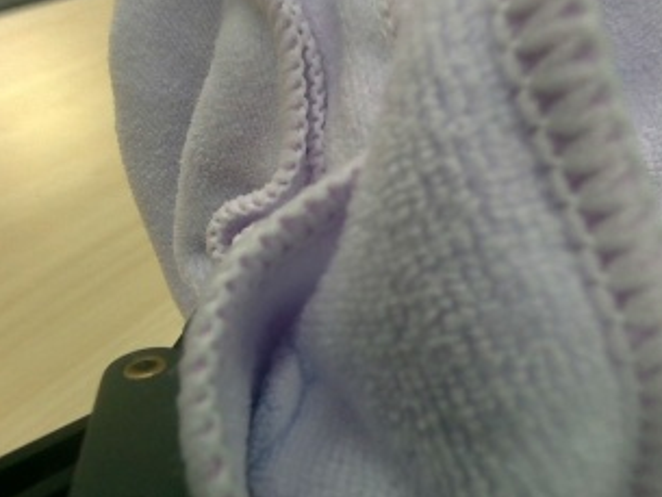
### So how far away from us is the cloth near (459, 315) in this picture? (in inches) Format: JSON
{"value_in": 2.2}

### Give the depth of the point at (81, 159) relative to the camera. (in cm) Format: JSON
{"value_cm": 32.2}

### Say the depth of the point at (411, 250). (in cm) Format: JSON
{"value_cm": 5.8}

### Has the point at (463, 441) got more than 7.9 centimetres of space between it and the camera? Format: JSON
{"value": false}

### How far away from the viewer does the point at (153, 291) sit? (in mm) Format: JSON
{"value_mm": 279}

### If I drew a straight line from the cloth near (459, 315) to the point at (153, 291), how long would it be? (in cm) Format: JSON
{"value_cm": 25.4}

